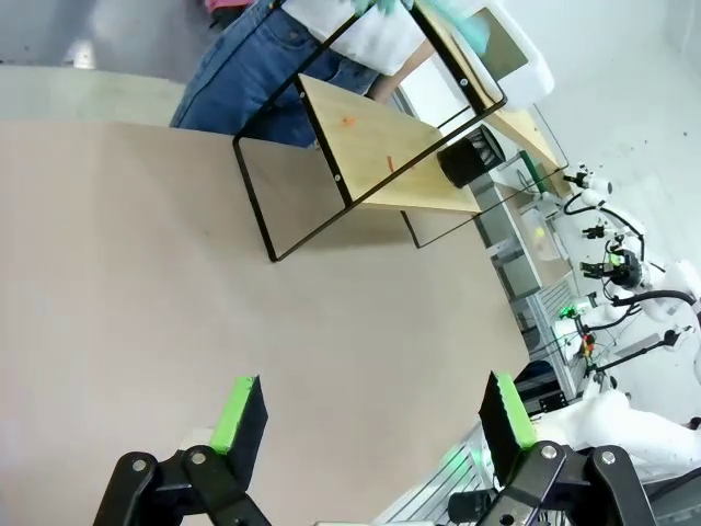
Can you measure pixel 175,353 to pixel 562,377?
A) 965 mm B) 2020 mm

B

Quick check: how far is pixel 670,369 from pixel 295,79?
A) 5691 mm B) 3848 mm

B

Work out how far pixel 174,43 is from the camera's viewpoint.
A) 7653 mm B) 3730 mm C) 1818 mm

C

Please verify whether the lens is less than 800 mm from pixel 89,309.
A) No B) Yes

B

